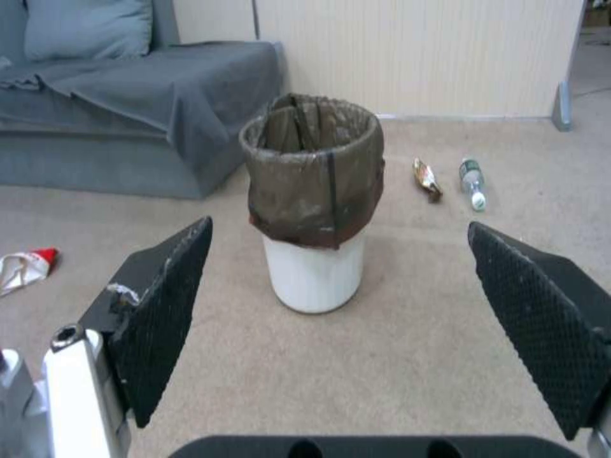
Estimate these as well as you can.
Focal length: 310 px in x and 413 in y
the spot at pixel (102, 133) distance from lens:
1015 millimetres
nearest to cam (the spot at pixel (201, 162)|the spot at pixel (20, 34)):
The spot at pixel (201, 162)
depth reading for the spot at pixel (536, 133):
1222 millimetres
3D dist the spot at pixel (536, 133) to the spot at pixel (118, 174):
1588 millimetres
range the spot at pixel (20, 34) to the spot at pixel (102, 133):
988 millimetres
